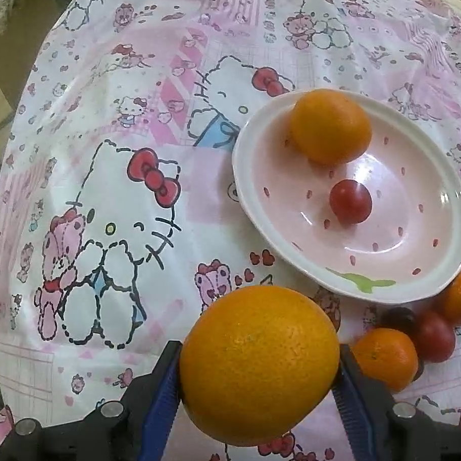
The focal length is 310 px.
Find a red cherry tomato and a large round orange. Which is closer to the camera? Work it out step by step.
Red cherry tomato: at (350, 201), depth ≈ 20.8 cm
Large round orange: at (260, 364), depth ≈ 8.5 cm
Compare the depths: 8.5 < 20.8
Answer: large round orange
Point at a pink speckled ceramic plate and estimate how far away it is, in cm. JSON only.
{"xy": [432, 268], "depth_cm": 20.2}
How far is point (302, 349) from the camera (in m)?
0.089
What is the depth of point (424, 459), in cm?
5.4
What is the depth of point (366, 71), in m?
0.275
